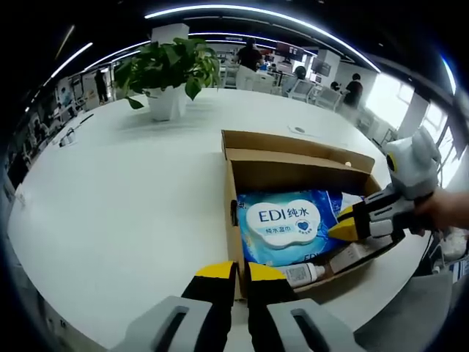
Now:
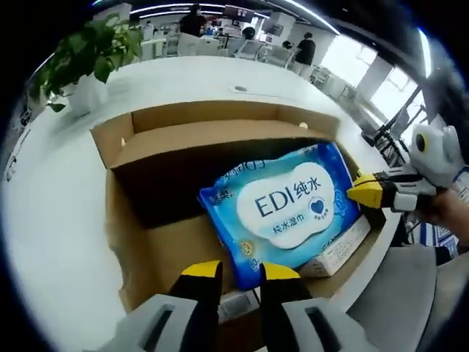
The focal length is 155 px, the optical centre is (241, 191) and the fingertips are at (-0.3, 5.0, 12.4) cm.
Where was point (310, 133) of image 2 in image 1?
[352, 168]
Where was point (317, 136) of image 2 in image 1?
[358, 171]
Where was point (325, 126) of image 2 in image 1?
[364, 165]
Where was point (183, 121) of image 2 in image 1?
[259, 147]
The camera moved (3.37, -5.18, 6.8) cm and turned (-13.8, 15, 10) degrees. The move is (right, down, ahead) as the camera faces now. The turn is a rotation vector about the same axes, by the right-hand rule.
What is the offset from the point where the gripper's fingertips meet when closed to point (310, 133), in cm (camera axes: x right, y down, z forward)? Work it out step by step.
In image 1: (352, 168)
Lens distortion: too large to triangulate
Estimated depth ≈ 20.7 cm
Right of the camera ≈ 10.4 cm
Down from the camera ≈ -8.8 cm
Offset = (right, down, depth) - fingertips = (10.4, -8.8, 20.7) - (-0.3, 5.0, 12.4) = (10.7, -13.8, 8.3) cm
If I closed now, would that point be between the fingertips? no
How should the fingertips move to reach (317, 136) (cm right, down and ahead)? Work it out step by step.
In image 1: (358, 171)
Lens distortion: too large to triangulate
Estimated depth ≈ 18.9 cm
Right of the camera ≈ 10.6 cm
Down from the camera ≈ -7.6 cm
Offset = (right, down, depth) - fingertips = (10.6, -7.6, 18.9) - (-0.3, 5.0, 12.4) = (10.9, -12.6, 6.5) cm
If I closed now, would that point be between the fingertips? no
